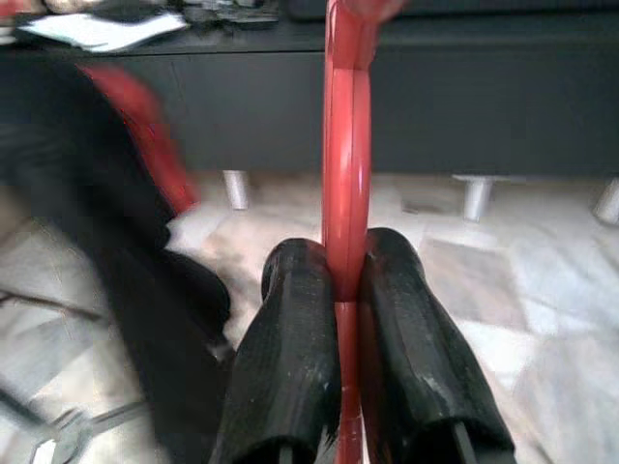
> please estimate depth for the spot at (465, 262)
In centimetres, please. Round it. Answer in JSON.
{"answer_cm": 103}
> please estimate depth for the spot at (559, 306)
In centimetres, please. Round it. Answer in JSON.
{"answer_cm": 91}
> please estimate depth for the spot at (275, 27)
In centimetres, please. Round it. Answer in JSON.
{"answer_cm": 87}
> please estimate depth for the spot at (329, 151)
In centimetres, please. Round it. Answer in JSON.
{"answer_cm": 8}
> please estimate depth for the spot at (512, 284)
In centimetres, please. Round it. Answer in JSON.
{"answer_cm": 97}
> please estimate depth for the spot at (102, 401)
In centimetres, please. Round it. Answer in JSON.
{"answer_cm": 82}
